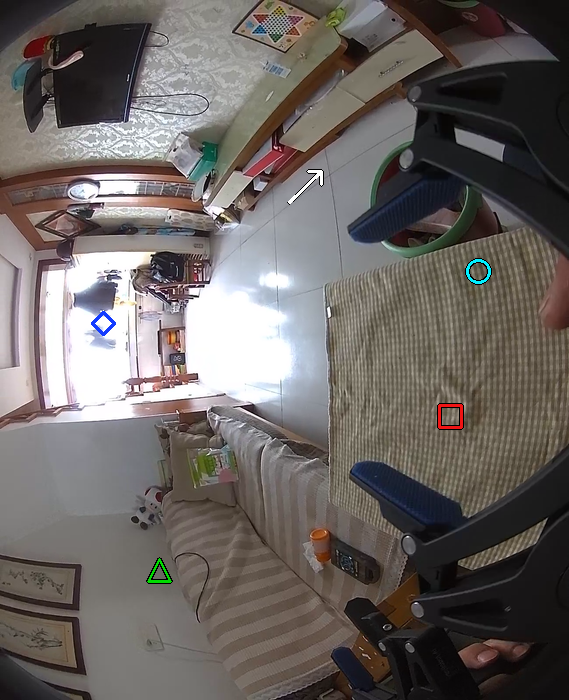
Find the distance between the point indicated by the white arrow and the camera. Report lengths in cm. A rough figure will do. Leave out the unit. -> 120
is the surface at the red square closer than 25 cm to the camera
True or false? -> false
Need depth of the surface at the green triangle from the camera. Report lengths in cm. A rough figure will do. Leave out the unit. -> 113
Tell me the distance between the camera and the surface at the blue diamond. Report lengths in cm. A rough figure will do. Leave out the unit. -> 359
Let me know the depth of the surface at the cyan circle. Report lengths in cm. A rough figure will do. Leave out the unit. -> 29
